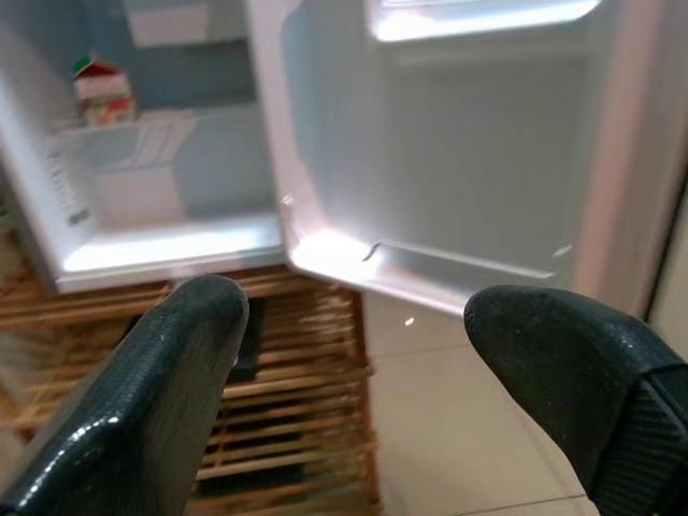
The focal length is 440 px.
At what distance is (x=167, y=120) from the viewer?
0.654 metres

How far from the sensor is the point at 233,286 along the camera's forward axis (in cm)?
9.5

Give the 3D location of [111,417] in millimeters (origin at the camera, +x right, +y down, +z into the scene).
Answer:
(-30, 20, 56)

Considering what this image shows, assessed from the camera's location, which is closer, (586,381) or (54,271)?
(586,381)

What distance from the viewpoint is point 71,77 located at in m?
0.663

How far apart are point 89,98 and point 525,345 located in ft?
2.338

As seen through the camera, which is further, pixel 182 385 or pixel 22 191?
pixel 22 191

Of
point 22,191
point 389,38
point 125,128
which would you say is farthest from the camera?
point 125,128

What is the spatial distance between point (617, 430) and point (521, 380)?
22 mm

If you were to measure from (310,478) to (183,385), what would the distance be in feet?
3.065

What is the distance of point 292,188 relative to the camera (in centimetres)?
43.4

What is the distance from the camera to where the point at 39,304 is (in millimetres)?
552

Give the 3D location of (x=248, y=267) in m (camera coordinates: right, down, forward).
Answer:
(-0.132, 0.011, 0.576)

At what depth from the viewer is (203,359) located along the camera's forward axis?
0.075 metres

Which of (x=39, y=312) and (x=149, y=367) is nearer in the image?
(x=149, y=367)

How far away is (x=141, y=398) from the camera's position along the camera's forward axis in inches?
2.29

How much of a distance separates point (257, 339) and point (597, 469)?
669mm

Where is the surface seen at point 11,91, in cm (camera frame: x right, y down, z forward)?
(-41.2, -20.3, 53.0)

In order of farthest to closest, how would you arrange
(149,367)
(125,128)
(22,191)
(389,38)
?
(125,128) → (22,191) → (389,38) → (149,367)

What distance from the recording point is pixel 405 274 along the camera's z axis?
414mm

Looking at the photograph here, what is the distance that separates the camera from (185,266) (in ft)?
1.838

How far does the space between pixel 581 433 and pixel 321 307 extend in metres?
0.738

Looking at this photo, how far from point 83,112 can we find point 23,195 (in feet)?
0.575
